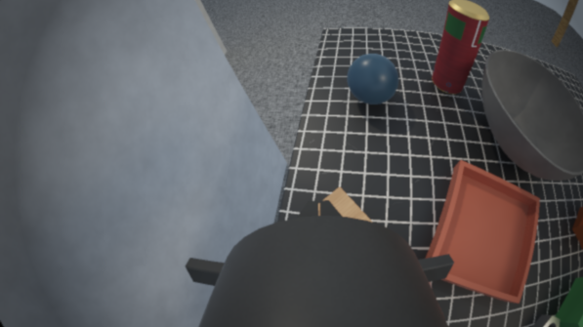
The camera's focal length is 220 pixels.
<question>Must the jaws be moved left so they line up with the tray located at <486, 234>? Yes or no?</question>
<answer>No</answer>
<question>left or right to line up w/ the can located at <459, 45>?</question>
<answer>Right</answer>
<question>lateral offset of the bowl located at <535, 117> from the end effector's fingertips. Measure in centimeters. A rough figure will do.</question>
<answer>35 cm to the right</answer>
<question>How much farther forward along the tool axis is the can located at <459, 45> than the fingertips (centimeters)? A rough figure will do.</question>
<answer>Around 13 cm</answer>
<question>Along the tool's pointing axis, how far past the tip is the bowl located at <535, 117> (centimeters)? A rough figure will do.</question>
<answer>Around 12 cm</answer>
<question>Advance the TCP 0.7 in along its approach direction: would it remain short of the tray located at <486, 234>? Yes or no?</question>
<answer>Yes</answer>
